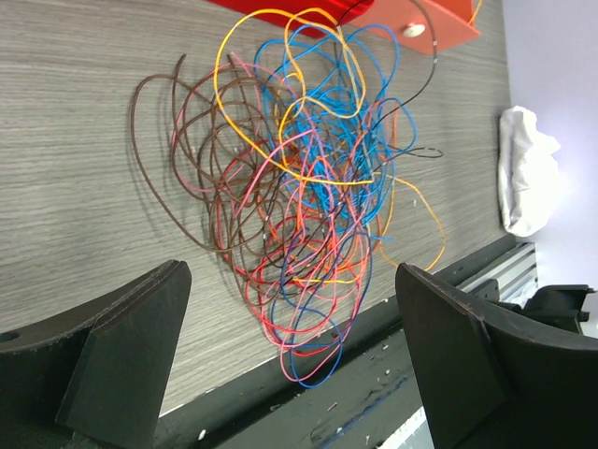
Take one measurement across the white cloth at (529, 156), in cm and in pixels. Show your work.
True size ≈ 20.6 cm
Endpoints: (526, 236), (531, 112)
Size in the image = √((531 − 526)² + (236 − 112)²) = 124 px
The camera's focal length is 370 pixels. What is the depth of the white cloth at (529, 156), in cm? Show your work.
Distance = focal length × true size / size in the image = 370 × 20.6 / 124 = 61.5 cm
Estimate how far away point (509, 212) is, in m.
0.60
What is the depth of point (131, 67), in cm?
23.2
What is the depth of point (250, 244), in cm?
28.9
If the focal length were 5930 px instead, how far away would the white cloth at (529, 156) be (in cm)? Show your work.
Distance = focal length × true size / size in the image = 5930 × 20.6 / 124 = 985.1 cm
